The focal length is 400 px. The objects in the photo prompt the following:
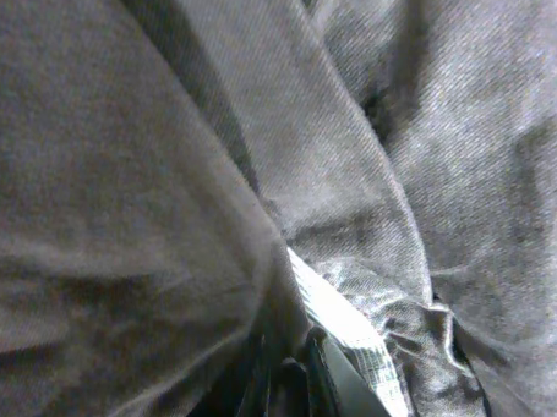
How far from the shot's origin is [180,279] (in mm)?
86

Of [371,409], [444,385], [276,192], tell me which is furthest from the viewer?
[444,385]

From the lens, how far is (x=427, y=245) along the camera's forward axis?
88 mm

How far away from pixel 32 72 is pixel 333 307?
7.6 centimetres

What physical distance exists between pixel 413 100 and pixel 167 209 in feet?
0.168

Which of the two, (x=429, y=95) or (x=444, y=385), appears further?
(x=444, y=385)

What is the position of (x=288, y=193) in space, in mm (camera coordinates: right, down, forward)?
(2, -3, 80)

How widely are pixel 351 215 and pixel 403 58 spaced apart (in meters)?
0.031

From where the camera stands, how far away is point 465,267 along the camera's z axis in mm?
89

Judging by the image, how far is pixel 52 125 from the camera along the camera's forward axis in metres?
0.068

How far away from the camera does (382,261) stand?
0.284ft

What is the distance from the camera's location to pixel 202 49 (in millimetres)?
67

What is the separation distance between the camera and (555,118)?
74 mm

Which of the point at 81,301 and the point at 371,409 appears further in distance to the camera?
the point at 81,301

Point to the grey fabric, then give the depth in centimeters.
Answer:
(143, 175), 7.6 centimeters

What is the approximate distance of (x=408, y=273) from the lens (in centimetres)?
8.8

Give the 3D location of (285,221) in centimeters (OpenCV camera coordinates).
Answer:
(0.2, 0.3, 8.4)

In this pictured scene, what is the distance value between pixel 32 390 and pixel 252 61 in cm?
8.9
